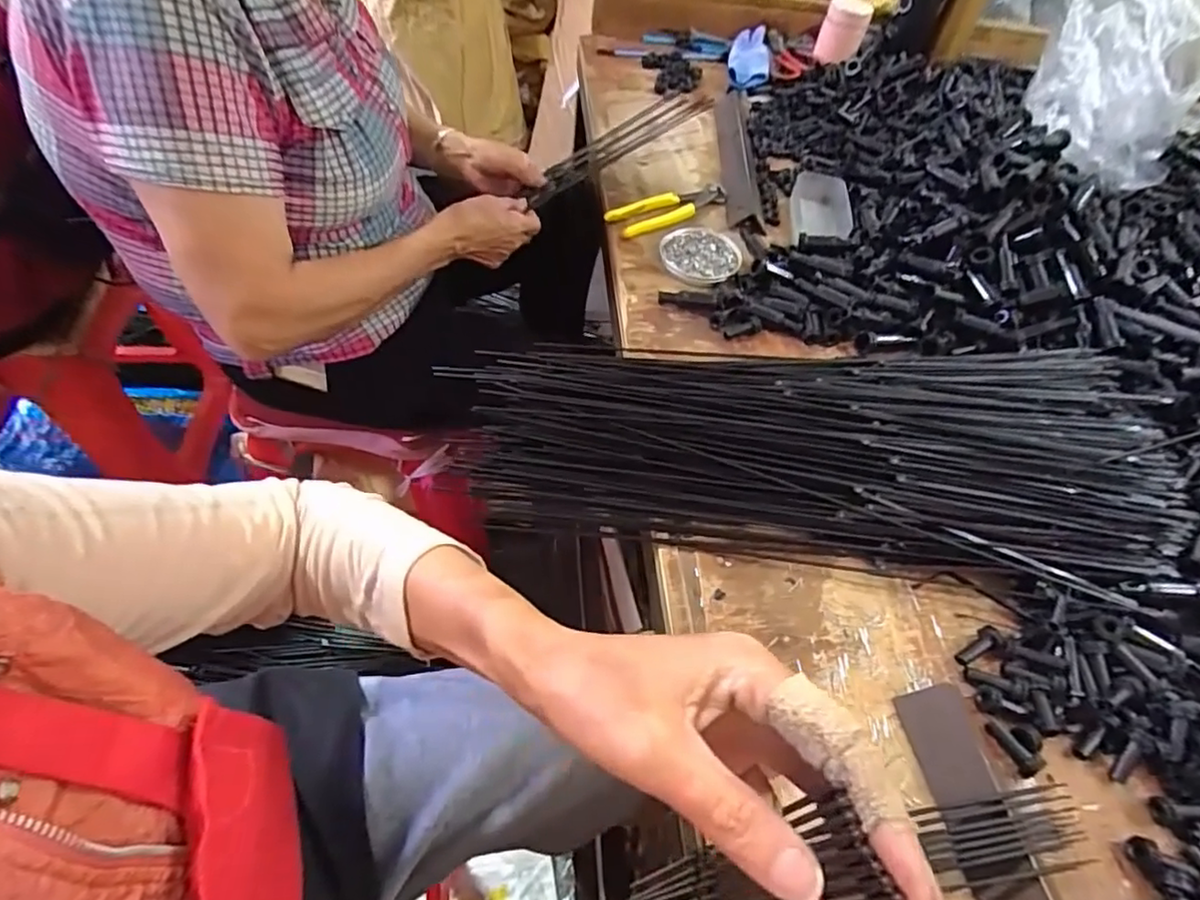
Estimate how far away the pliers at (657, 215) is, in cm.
76.2
